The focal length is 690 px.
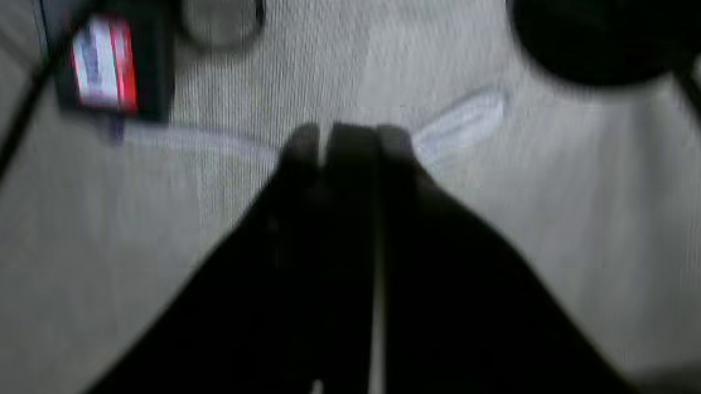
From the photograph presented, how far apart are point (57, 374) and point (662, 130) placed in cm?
92.0

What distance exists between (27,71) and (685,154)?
2.269ft

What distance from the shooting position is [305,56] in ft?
2.198

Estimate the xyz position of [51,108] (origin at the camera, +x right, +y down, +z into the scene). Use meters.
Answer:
(-0.302, -0.088, 0.710)

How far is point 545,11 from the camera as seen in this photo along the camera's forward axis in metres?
0.622

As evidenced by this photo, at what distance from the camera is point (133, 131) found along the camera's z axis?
2.403 ft

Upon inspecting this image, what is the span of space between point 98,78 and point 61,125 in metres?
0.174

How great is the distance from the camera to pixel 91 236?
84.4cm

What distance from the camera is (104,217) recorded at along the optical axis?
82.0 centimetres

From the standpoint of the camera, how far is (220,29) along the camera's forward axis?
65.0 cm

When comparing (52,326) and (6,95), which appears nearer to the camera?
(6,95)

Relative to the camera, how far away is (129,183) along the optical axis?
78.4cm

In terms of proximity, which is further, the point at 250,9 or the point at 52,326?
the point at 52,326

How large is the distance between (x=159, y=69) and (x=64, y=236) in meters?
0.358

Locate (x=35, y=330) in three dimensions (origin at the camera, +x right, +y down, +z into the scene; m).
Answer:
(-0.447, 0.191, 0.980)

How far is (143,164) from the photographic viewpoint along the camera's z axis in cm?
76.3

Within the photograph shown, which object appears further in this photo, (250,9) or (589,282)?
(589,282)

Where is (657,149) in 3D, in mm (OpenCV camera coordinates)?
(338, -52, 757)

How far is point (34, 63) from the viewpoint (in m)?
0.674

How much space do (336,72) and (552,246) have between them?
37.4cm

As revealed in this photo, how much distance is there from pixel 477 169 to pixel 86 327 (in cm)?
59.5
